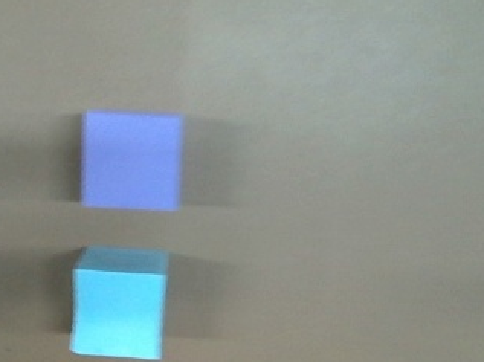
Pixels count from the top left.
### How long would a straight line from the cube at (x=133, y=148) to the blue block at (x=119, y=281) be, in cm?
9

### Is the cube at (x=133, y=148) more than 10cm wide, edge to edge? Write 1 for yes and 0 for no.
0

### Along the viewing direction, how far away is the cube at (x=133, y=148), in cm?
36

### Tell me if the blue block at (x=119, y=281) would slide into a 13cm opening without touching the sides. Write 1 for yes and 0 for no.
1

